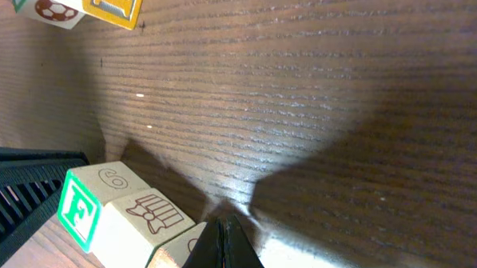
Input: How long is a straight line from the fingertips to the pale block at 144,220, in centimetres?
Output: 3.5 cm
